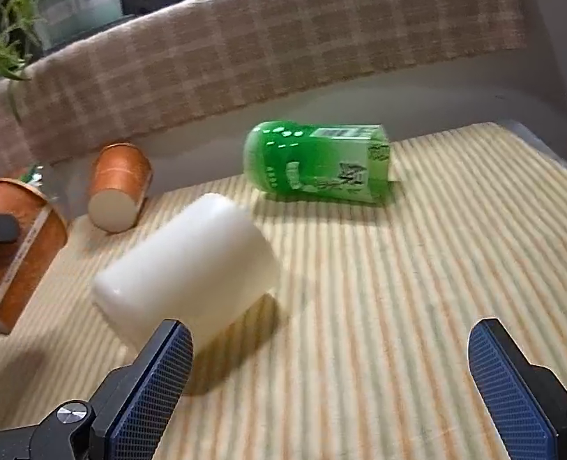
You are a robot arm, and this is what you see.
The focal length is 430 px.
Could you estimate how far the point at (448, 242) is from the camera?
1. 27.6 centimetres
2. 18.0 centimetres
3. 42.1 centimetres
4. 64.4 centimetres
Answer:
1. 27.6 centimetres
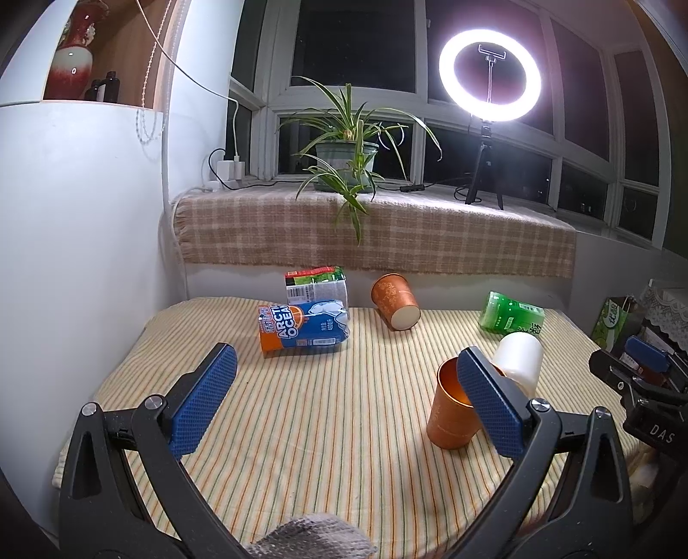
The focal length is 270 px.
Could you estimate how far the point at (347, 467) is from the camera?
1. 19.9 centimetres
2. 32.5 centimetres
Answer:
1. 19.9 centimetres
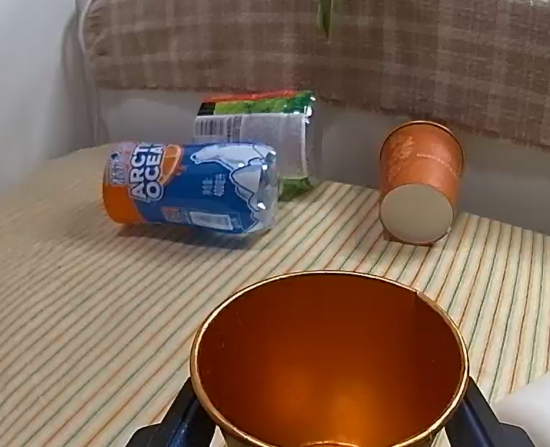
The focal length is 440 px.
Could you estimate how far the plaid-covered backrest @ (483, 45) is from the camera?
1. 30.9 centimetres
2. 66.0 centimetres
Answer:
1. 30.9 centimetres
